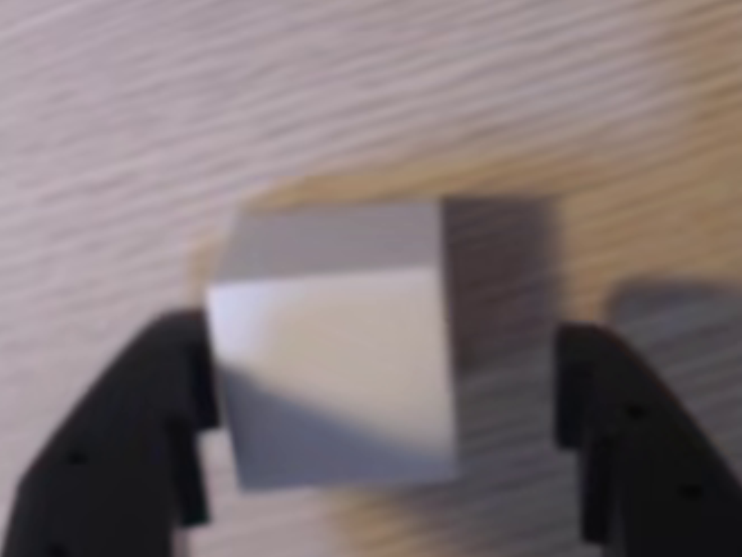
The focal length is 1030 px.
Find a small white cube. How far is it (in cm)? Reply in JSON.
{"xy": [325, 296], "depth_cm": 11.4}
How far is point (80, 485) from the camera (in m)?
0.095
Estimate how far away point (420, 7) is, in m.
0.148
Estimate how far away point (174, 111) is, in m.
0.147
